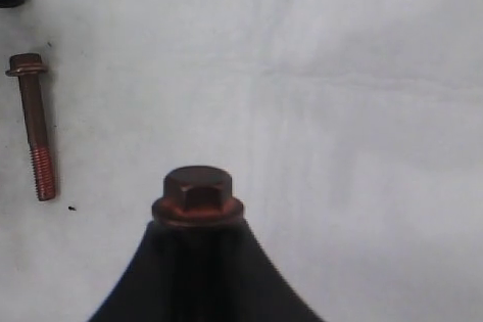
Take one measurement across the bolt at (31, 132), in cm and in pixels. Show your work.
True span: about 6.6 cm
Opposite edges: (25, 54), (36, 188)
Span in the image = sqrt((36 - 25)^2 + (188 - 54)^2) = 134 px
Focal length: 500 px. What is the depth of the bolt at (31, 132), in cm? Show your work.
Distance from the camera = focal length * true span / span in the image = 500 * 6.6 / 134 = 24.6 cm
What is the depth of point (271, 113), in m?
0.245
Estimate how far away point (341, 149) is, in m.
0.240
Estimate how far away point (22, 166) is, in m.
0.261
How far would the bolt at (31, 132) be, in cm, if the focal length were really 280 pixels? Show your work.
Distance from the camera = focal length * true span / span in the image = 280 * 6.6 / 134 = 13.8 cm
